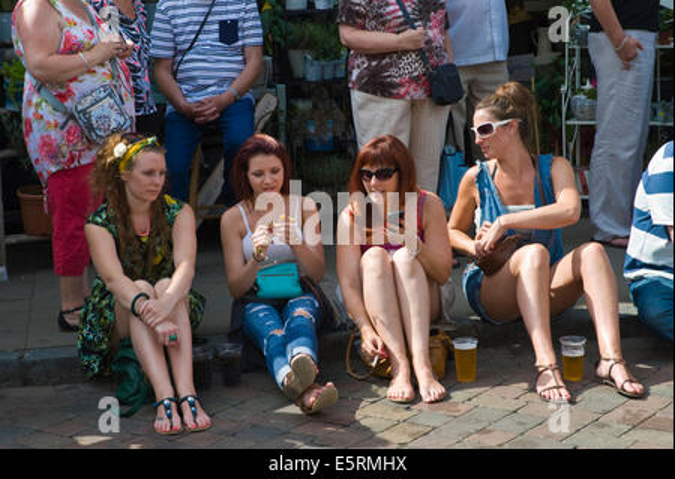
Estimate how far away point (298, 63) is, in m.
14.522
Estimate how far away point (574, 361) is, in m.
8.856
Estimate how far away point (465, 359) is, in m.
8.962
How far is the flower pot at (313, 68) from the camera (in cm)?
1433.9
